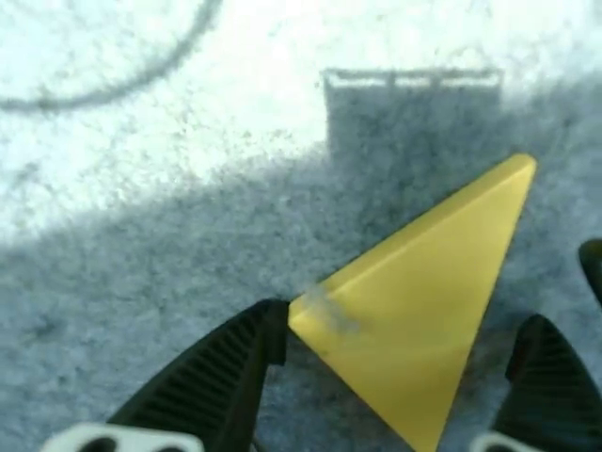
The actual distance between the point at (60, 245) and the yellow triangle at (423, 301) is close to 9.5 cm.
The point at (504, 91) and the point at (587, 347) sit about 8.1 cm from each other.
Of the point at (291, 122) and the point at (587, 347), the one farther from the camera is the point at (587, 347).
